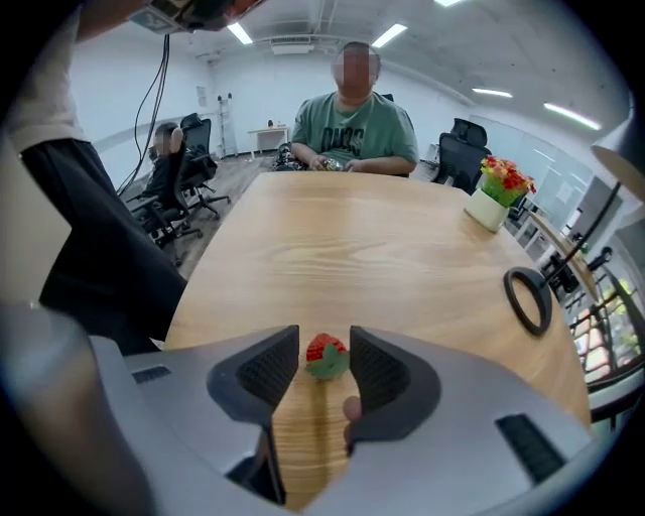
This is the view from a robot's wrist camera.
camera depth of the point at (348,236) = 0.24 m
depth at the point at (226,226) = 0.25 m
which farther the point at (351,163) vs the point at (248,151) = the point at (248,151)
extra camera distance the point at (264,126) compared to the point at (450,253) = 2.98 m
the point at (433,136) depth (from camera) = 3.56 m
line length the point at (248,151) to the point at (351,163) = 4.56 m
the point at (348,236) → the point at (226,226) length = 0.22 m
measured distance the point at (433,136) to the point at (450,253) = 6.13 m
